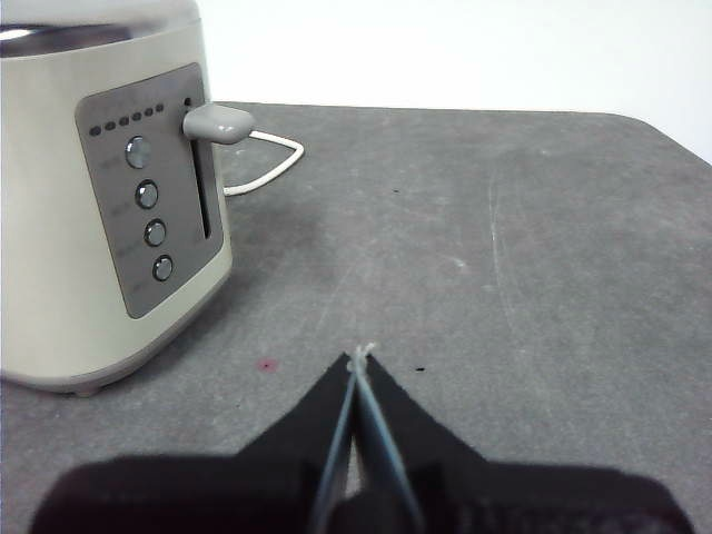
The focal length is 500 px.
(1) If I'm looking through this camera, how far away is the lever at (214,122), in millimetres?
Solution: Around 242 millimetres.
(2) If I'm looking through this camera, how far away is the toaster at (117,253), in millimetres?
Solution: Around 226 millimetres.
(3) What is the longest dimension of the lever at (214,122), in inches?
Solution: About 1.3 inches.
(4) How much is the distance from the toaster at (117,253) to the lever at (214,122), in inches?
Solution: Estimated: 3.0 inches.
